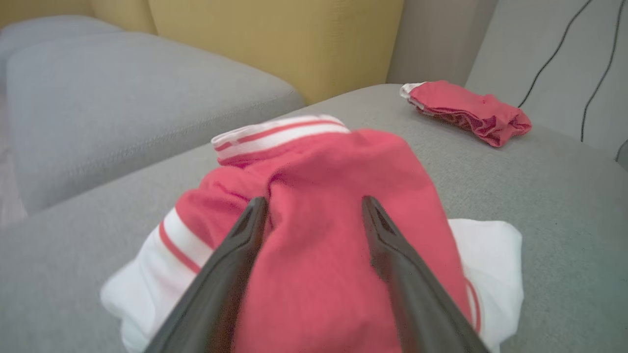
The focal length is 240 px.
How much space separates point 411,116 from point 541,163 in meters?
0.198

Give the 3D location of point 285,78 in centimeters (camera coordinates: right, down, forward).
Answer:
(-8.0, -29.9, 65.7)

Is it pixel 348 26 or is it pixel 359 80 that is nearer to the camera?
pixel 348 26

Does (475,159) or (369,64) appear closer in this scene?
(475,159)

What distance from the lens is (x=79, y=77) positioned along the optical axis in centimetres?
57.4

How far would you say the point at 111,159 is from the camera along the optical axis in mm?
362

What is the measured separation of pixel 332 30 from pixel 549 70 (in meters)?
0.656

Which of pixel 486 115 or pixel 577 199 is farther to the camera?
pixel 486 115

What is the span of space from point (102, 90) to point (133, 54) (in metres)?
0.354

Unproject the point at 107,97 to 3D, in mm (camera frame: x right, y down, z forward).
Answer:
(-432, -187, 481)

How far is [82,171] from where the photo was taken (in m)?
0.339

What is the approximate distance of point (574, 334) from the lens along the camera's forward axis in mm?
159

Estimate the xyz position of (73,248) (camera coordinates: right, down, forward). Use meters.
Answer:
(-0.203, 0.052, 0.191)

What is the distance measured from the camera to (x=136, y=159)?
37.8 cm

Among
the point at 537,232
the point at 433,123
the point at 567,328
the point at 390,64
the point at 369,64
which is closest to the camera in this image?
the point at 567,328

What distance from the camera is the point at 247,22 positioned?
66.3 cm

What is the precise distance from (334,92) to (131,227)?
554 millimetres

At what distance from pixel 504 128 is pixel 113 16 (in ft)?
6.764

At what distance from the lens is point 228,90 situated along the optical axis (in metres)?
0.552

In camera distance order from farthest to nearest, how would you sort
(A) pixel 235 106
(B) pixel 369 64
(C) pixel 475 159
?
(B) pixel 369 64
(A) pixel 235 106
(C) pixel 475 159

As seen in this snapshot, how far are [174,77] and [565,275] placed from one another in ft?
2.515

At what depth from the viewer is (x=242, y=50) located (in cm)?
72.7

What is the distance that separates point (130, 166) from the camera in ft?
1.218
